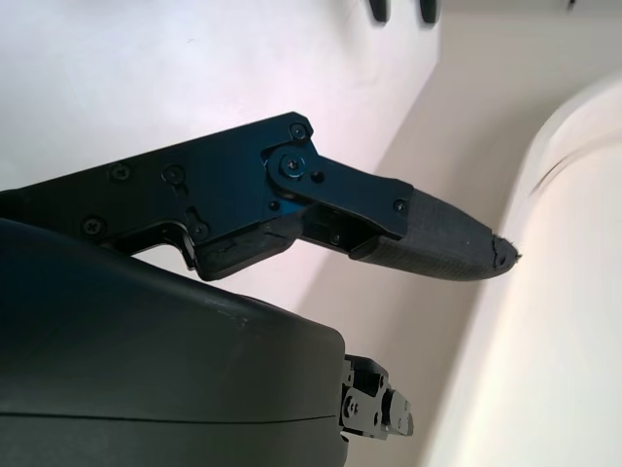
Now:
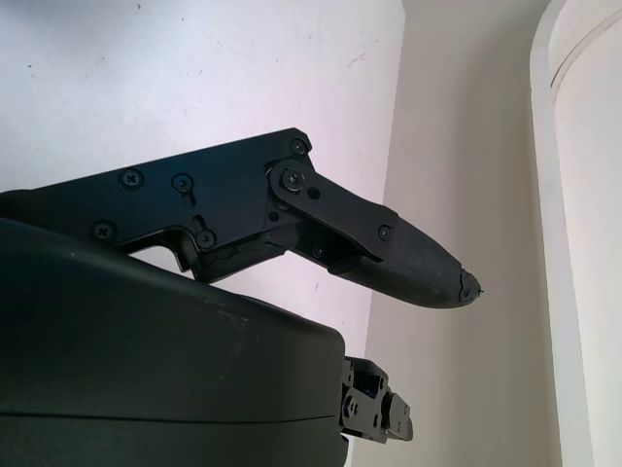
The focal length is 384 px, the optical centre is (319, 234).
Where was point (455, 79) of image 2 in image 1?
[455, 131]
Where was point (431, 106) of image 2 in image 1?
[425, 147]
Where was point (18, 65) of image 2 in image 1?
out of view
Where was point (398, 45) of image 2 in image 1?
[418, 81]
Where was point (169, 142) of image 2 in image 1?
[128, 92]
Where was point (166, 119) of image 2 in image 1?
[132, 71]
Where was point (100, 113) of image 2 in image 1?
[65, 45]
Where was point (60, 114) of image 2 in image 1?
[22, 33]
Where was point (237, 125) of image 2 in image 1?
[206, 99]
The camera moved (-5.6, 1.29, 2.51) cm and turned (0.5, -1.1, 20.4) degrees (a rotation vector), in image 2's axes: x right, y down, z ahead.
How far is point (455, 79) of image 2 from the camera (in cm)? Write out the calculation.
Match in image 1: (455, 131)
Lens distortion: small
Corrected for the turn = (455, 131) rotated by (-0.5, 1.1, -20.4) degrees = (419, 92)
Shift in x = 419 − 455 = -36 px
Pixels from centre = 419 − 319 = 100 px
Depth = (focal length × move right − pixels from centre × move ahead) / shift = (384 × (-5.6) − 100 × 2.51) / (-36) = (-2150.4 − 251) / (-36) = -2401.4 / (-36) = 66.7 cm
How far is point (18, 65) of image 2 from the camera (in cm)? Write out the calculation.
Match in image 1: out of view, so can't triangulate
Depth ≈ 16.0 cm
